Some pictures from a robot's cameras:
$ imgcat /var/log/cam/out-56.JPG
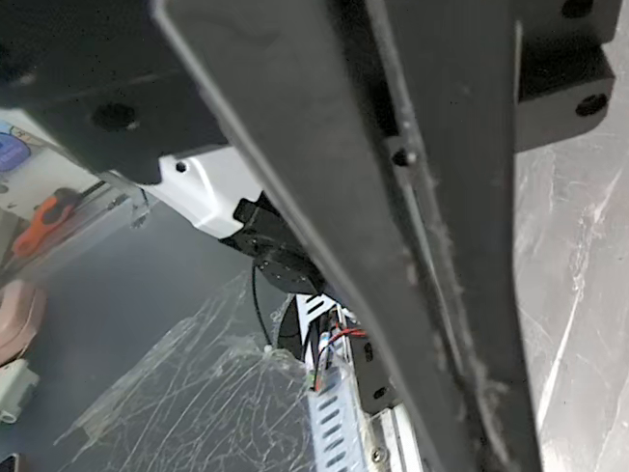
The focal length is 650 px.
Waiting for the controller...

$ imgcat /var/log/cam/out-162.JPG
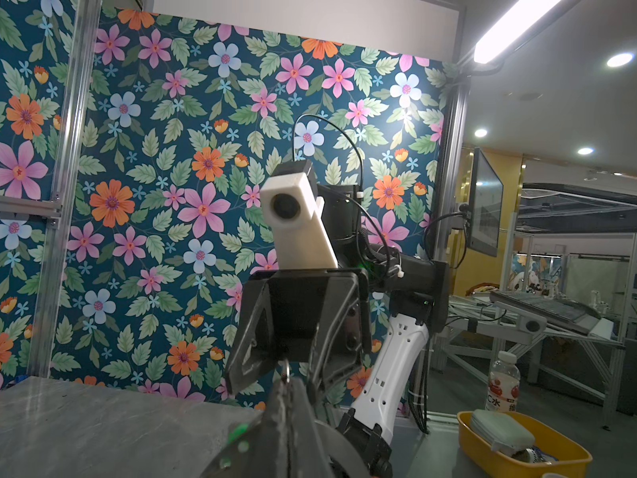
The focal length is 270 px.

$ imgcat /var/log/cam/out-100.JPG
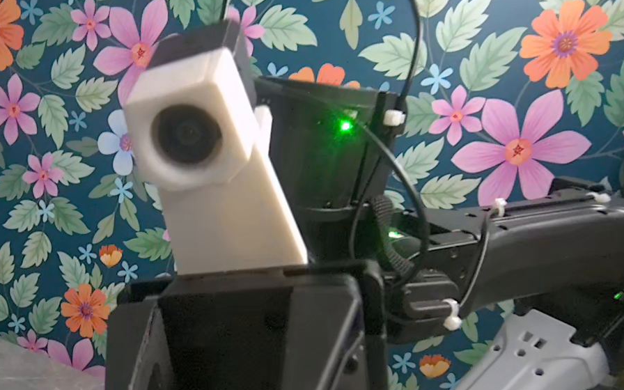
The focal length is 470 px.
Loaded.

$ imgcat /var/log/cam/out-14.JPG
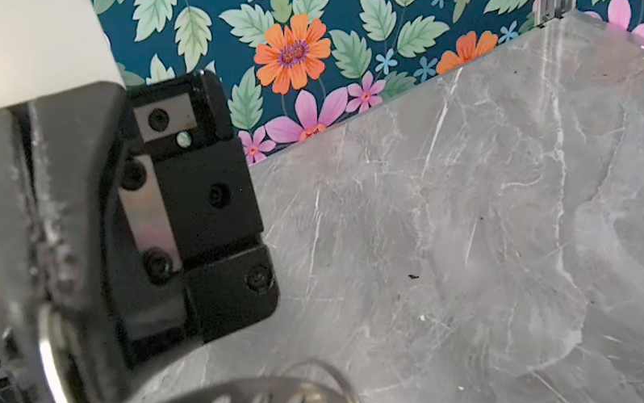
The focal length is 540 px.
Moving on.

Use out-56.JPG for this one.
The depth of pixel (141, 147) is 13.4 cm.
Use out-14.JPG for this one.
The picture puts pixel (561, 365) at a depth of 42.0 cm.
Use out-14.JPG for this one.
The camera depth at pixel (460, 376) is 42.7 cm.
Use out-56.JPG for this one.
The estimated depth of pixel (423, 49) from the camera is 8.4 cm.
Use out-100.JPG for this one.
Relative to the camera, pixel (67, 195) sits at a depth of 67.3 cm.
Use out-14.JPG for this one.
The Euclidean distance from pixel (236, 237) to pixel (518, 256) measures 40.3 cm.
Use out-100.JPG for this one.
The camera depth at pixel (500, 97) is 71.9 cm.
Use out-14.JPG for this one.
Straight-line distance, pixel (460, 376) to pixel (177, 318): 34.9 cm.
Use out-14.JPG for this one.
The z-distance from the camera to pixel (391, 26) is 76.6 cm.
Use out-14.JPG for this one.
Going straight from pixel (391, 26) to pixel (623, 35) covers 27.6 cm.
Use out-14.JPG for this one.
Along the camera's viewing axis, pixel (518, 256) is 50.3 cm out.
